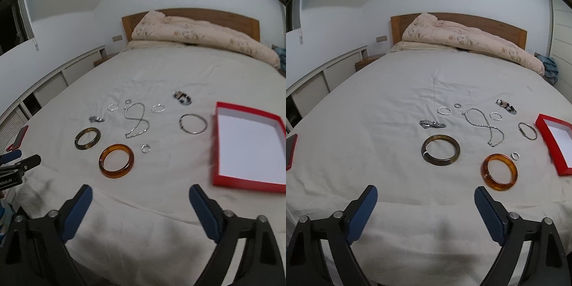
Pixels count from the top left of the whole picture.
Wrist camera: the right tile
distance from camera to the rolled duvet at (467, 42)? -> 1.012 m
Taking the brooch at (431, 124) as the closer one, how much farther is point (446, 74)? -> 0.257 m
Camera distance of point (451, 65)? -> 0.689 m
Camera distance of point (471, 262)? -> 0.122 m
